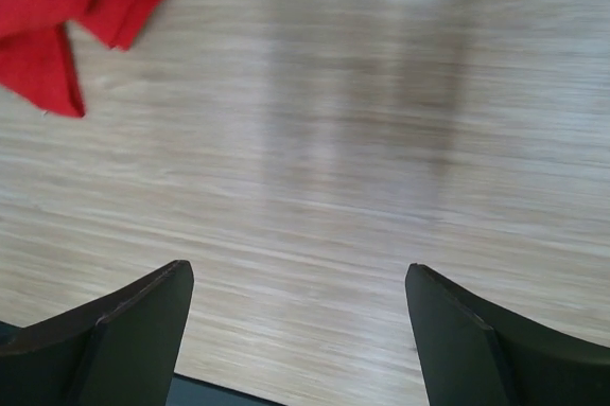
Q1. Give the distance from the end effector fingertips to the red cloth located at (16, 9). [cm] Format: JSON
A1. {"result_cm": 18.8}

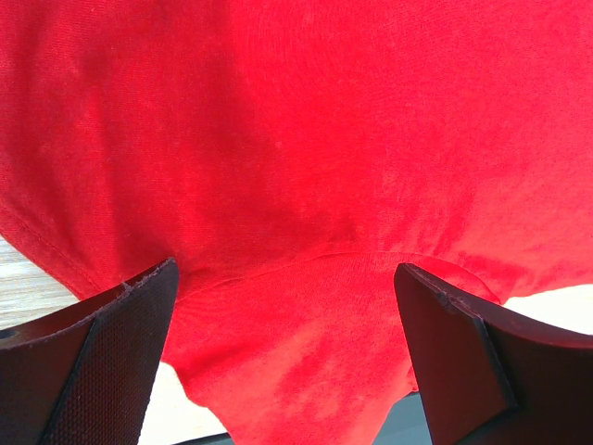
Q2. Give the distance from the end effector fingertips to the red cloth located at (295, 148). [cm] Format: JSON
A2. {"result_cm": 4.9}

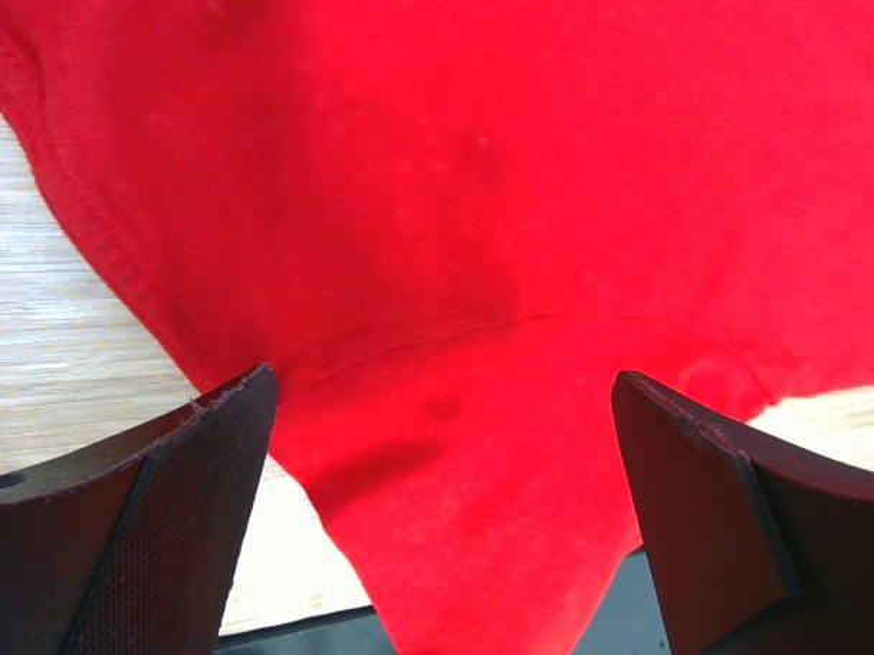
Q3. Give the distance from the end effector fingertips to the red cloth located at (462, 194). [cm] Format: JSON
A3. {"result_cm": 5.3}

